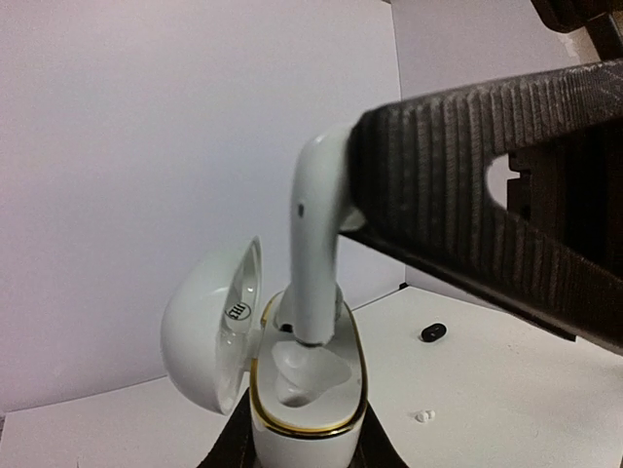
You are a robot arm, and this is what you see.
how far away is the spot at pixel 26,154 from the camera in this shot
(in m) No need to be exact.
It's roughly 0.41 meters from the lens.

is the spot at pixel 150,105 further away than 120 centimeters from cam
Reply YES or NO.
NO

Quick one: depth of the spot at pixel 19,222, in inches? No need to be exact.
Approximately 16 inches.

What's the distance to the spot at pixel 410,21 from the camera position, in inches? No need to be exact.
It's 33 inches away.

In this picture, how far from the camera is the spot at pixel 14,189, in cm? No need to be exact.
Depth: 41 centimeters.

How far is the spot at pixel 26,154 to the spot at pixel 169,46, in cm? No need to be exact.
The distance is about 33 centimeters.

